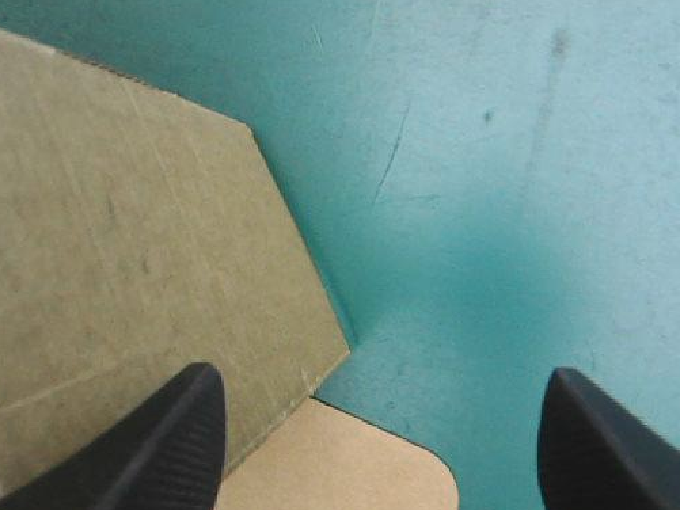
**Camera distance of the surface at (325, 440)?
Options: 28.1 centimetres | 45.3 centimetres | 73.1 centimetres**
28.1 centimetres

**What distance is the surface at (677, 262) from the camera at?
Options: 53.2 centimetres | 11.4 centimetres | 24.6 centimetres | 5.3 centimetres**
24.6 centimetres

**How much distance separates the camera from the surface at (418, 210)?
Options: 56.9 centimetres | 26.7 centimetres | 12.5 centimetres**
26.7 centimetres

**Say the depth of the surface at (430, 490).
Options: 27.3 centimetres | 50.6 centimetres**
27.3 centimetres

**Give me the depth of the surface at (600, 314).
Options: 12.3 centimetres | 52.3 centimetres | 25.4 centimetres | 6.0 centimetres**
25.4 centimetres

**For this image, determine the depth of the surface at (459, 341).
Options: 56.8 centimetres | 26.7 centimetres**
26.7 centimetres

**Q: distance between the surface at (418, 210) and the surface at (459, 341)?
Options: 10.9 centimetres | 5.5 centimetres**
5.5 centimetres

